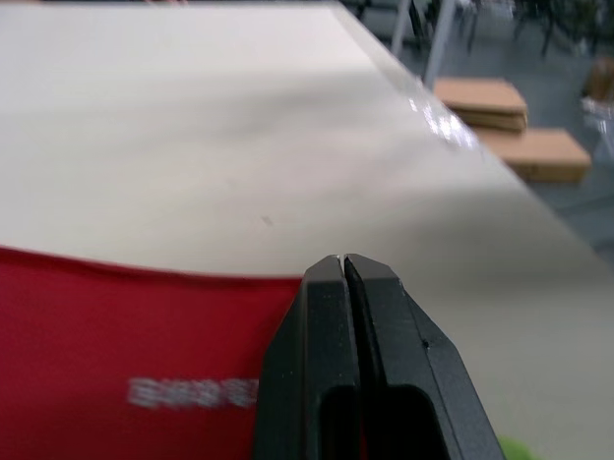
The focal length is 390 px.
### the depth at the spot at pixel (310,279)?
Looks like 79 mm.

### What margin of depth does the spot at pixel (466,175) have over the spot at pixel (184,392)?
About 136 mm further away.

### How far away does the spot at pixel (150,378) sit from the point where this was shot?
Somewhere near 93 mm.

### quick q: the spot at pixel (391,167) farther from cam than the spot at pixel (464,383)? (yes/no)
Yes

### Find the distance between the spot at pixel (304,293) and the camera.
Estimated at 75 mm.

